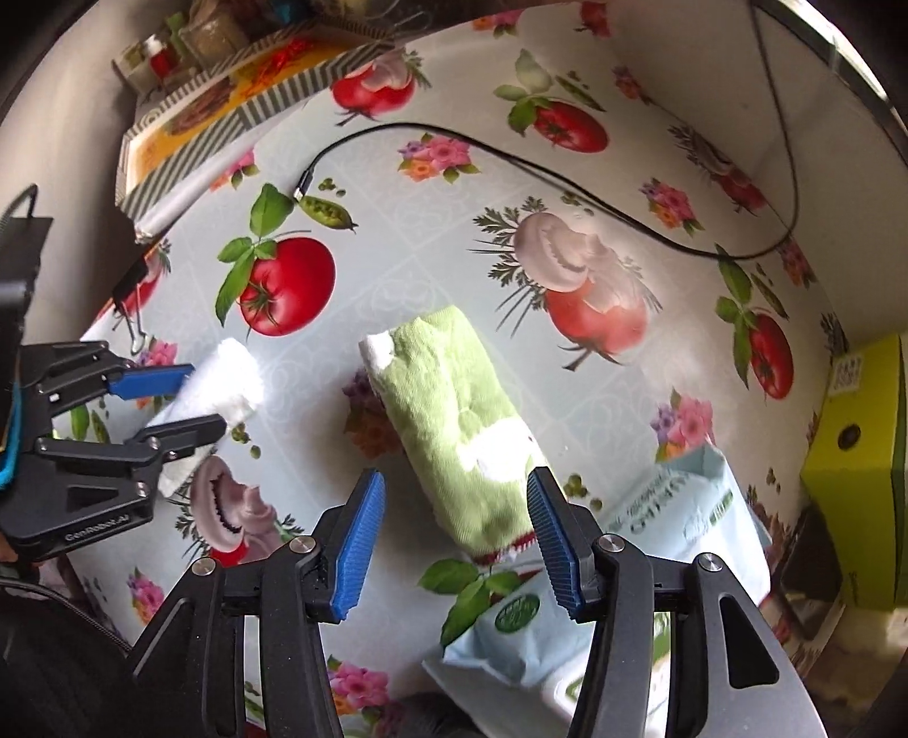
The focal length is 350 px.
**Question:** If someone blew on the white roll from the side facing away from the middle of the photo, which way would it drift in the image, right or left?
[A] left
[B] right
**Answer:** [B] right

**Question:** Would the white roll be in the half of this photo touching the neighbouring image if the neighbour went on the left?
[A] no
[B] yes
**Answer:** [B] yes

